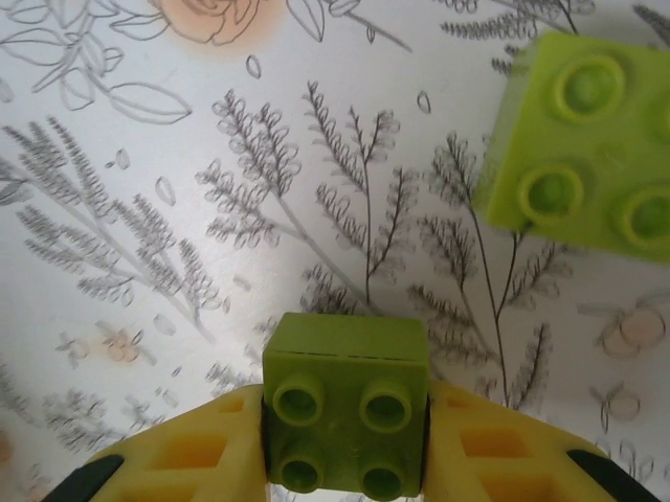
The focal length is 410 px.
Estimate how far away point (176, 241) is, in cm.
10.4
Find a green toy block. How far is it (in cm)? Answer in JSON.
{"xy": [345, 377], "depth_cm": 7.8}
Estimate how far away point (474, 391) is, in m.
0.101
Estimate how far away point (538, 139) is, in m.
0.066
